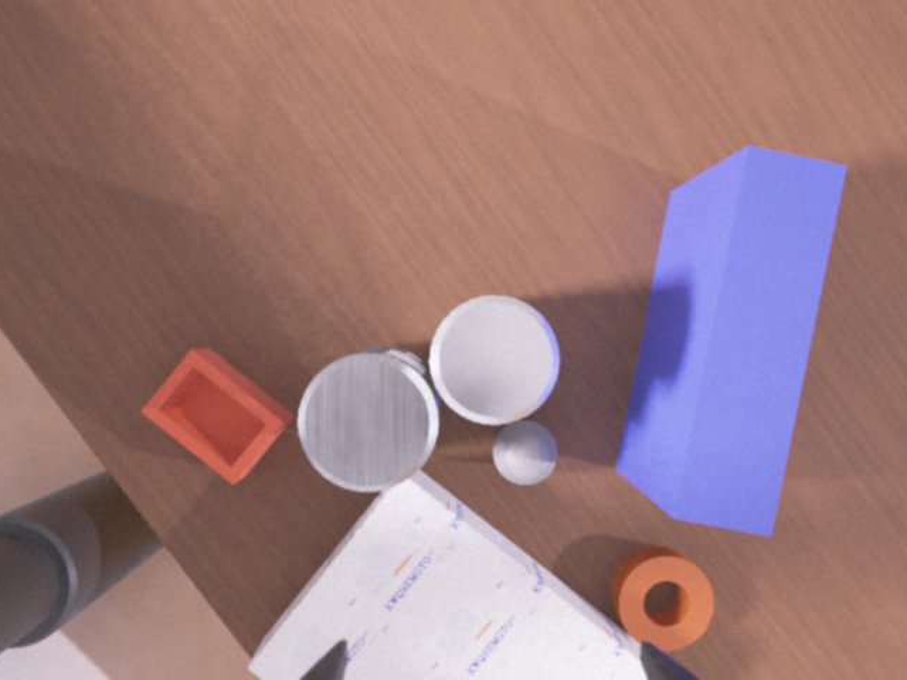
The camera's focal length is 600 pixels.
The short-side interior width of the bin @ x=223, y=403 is 1.4 inches.
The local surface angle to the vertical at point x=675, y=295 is 0 deg.
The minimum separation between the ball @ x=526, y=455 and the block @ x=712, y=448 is 1.9 inches.
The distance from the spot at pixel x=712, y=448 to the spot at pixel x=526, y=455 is 4.5 inches.
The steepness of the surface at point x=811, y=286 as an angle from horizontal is 0 deg.
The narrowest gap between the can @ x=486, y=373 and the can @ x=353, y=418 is 0.2 inches.
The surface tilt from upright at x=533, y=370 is 90 deg.
